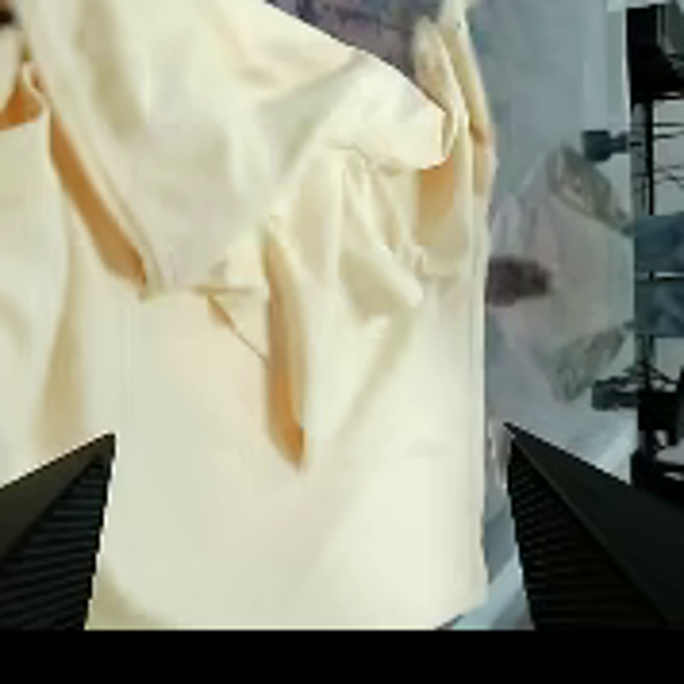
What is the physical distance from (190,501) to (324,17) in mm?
275

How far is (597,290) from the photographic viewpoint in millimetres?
1016

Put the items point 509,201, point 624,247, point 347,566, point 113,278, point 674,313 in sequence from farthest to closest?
point 674,313 → point 624,247 → point 509,201 → point 347,566 → point 113,278

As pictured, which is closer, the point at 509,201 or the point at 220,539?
the point at 220,539

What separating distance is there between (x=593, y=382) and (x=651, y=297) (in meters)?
1.468

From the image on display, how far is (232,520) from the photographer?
431 millimetres

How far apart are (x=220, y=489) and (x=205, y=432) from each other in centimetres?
3.0

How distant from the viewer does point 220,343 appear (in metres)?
0.419

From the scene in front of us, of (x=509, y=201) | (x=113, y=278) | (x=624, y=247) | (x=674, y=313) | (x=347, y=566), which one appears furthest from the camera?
(x=674, y=313)

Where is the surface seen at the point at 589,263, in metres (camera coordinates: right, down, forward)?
(0.262, -0.084, 0.987)

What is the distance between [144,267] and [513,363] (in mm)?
498

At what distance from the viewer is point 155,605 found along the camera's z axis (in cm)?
38.5

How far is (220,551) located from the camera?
1.389 ft

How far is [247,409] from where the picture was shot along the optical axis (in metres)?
0.440

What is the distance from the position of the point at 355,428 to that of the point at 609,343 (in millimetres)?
614

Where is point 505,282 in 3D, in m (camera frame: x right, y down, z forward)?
(0.137, -0.050, 0.783)

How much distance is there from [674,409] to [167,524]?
6.561 feet

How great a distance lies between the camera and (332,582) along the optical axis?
50.8cm

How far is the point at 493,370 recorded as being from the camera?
0.772 meters

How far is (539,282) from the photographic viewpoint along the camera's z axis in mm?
857

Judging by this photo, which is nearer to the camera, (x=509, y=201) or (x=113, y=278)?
(x=113, y=278)

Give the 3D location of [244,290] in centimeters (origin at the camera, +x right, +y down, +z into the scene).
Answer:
(-4.6, -2.4, 42.8)

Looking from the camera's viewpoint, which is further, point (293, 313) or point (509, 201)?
point (509, 201)
